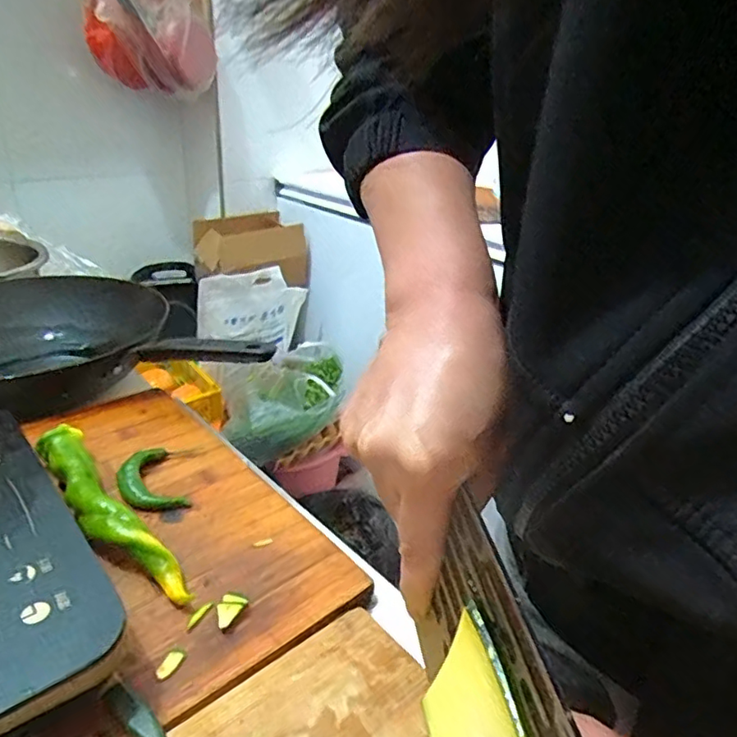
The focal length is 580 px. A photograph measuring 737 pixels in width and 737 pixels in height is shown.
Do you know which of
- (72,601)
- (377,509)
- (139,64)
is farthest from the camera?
(377,509)

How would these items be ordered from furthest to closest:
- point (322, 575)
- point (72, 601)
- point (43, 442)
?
point (43, 442), point (322, 575), point (72, 601)

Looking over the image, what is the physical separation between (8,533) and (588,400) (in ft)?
1.189

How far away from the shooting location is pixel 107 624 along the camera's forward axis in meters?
0.314

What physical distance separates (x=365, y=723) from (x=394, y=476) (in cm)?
18.4

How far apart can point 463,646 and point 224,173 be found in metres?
1.517

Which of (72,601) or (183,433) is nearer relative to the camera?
(72,601)

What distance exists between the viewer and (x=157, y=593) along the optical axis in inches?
15.77

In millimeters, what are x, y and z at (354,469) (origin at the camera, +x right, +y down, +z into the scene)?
(-41, 309, 1764)

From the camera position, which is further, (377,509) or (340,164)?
(377,509)

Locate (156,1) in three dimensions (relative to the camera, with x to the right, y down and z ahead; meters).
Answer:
(-0.473, -0.820, 1.290)

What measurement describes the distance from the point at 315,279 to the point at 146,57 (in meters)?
0.730

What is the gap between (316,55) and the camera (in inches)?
73.74

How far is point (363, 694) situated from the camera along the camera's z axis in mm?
337

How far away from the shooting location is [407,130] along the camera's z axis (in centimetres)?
30.3

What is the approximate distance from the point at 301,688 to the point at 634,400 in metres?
0.270

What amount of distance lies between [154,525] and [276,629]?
0.144m

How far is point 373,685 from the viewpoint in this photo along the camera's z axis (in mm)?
343

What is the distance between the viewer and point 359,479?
1.666 meters

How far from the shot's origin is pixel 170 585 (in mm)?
391

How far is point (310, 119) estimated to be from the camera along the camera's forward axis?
1.921 meters

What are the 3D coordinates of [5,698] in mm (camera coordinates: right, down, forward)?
(-173, 157, 276)
